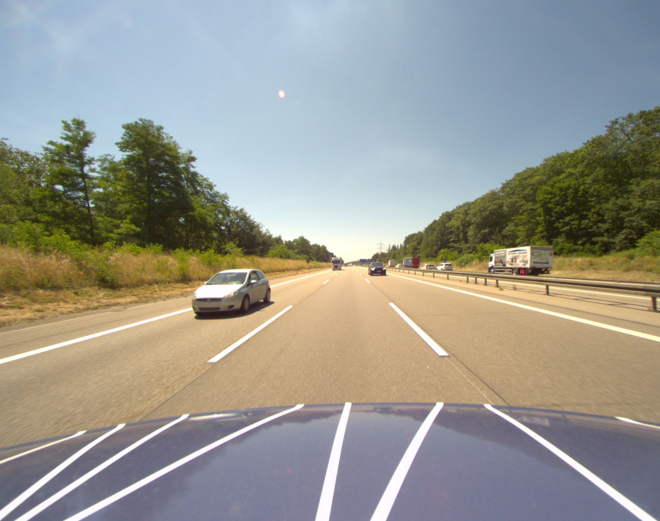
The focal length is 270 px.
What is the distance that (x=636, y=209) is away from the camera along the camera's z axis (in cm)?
3613

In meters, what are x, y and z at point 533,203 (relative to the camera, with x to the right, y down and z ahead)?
(45.44, -12.69, 57.50)

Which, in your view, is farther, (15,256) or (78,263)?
(78,263)

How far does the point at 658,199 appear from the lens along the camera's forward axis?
1335 inches

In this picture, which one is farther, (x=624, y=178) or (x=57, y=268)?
(x=624, y=178)

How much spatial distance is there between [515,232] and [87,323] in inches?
3540

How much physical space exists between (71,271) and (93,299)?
1998 mm

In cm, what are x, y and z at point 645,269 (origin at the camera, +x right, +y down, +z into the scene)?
(3092, 87, 2434)

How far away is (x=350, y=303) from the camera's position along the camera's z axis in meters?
11.2

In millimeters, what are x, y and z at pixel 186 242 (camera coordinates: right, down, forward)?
(-20946, -2634, 41781)

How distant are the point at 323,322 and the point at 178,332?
12.5 feet

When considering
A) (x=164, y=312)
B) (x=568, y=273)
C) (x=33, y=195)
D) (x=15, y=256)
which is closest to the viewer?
(x=164, y=312)

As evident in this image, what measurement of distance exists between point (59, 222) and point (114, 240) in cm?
443

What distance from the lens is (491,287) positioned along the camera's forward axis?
15826 mm

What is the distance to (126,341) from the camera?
22.4ft

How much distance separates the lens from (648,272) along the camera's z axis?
24019 millimetres

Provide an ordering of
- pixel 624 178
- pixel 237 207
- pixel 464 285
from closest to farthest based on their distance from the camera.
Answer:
pixel 464 285, pixel 624 178, pixel 237 207

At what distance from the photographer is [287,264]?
5146cm

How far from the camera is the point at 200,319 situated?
9227mm

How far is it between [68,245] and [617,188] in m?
66.2

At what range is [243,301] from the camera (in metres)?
9.00

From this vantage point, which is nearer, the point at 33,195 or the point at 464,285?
the point at 464,285

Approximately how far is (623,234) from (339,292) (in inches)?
1932
